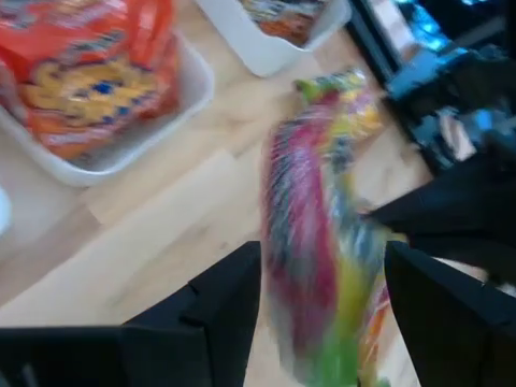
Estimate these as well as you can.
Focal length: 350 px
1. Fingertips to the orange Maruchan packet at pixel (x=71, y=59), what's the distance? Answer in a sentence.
Right now, the orange Maruchan packet at pixel (x=71, y=59) is 0.197 metres from the gripper tips.
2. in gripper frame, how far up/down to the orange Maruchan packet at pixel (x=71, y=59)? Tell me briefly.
Move 0.063 metres up.
